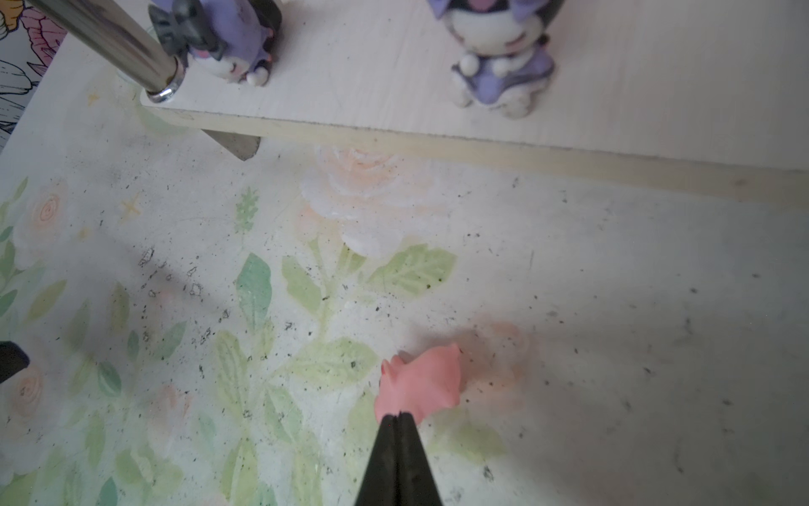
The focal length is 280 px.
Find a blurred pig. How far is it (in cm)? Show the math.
Pixel: (420, 385)
Endpoints: (376, 396), (462, 377)
Size in the image = √((462 - 376)² + (396 - 377)²) = 88 px
True size ≈ 4.2 cm
Distance = focal length · true size / size in the image = 280 · 4.2 / 88 = 13.4 cm
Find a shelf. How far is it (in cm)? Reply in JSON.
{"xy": [481, 149], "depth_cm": 10.7}
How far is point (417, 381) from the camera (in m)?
0.130
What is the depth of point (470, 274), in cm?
15.9
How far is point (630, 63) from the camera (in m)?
0.093
